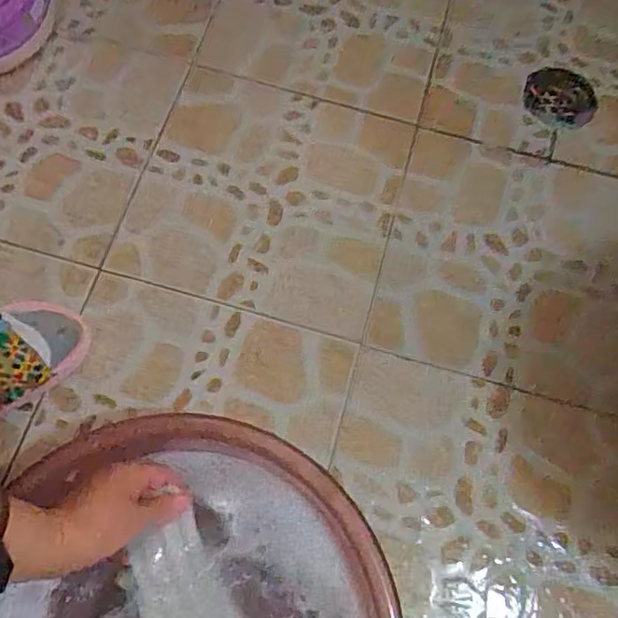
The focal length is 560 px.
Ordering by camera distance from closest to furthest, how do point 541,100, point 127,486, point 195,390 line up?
point 127,486, point 195,390, point 541,100

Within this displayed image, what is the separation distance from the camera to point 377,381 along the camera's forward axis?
0.592 metres

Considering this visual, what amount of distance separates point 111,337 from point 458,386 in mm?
370

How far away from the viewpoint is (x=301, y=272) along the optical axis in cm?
63.2

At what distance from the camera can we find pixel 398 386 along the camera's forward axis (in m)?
0.591

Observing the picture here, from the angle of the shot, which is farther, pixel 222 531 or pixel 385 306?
pixel 385 306

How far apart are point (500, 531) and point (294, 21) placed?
65.1cm

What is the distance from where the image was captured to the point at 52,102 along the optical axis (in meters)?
0.684

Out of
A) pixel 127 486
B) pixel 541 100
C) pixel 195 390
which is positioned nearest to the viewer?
pixel 127 486

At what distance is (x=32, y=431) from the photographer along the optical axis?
0.553 meters

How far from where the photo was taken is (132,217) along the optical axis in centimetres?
63.8

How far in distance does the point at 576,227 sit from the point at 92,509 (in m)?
0.585

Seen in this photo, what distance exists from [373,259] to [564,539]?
0.342 metres

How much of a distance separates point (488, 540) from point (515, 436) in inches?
4.17

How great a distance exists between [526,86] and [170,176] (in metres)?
0.463

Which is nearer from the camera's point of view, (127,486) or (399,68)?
(127,486)

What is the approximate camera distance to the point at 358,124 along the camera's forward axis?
0.693 metres

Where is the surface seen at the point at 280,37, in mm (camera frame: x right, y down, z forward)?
(-37, -356, 735)

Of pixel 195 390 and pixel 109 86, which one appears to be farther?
pixel 109 86

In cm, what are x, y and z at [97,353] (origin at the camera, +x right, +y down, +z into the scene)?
(-22.1, 4.6, 58.5)

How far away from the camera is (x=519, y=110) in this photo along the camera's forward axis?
2.291 ft

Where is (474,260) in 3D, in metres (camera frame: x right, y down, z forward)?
(0.189, -0.055, 0.638)

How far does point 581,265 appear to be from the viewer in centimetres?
64.1
